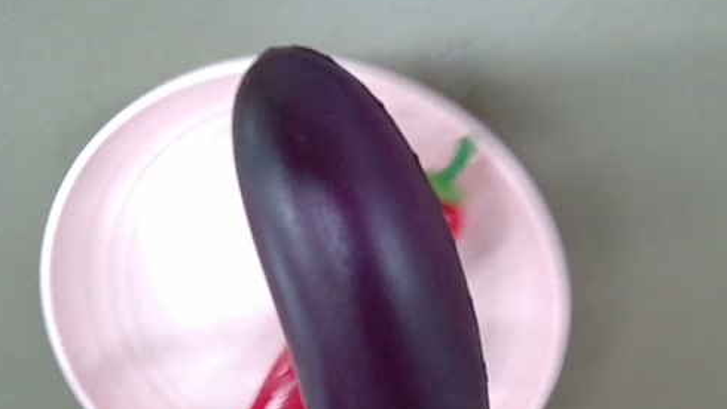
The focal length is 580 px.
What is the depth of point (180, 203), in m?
0.22
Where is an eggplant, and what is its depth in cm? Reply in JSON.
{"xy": [356, 247], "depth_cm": 9.3}
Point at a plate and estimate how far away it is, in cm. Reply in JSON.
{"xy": [161, 319], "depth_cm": 23.5}
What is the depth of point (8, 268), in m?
0.24
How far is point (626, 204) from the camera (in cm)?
23.6
